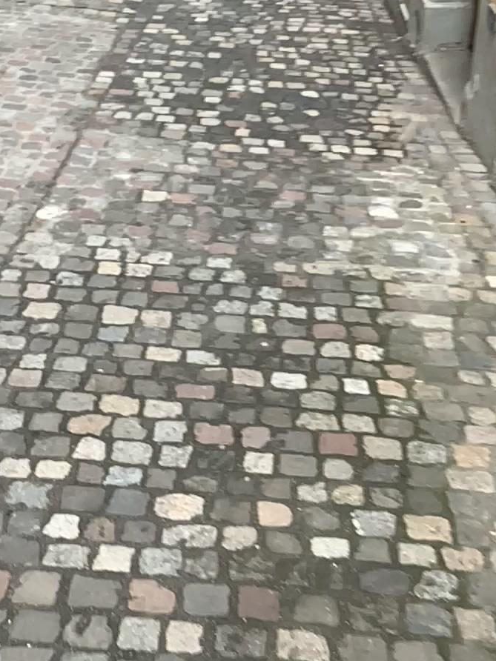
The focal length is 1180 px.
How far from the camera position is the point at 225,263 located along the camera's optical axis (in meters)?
3.72

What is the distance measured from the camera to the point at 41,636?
2242 millimetres

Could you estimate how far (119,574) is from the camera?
2.41 metres

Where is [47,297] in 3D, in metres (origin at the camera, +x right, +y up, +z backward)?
(-0.59, 0.10, -3.44)

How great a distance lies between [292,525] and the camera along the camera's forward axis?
8.51ft

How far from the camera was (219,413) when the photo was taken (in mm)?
2970

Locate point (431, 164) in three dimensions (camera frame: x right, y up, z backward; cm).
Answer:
(70, 64, -457)

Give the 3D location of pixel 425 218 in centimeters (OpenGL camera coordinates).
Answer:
(61, 39, -412)

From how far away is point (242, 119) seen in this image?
15.8 feet

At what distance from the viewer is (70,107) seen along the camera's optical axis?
4752 mm

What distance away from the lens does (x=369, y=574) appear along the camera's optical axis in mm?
2469

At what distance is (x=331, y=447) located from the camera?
2873mm
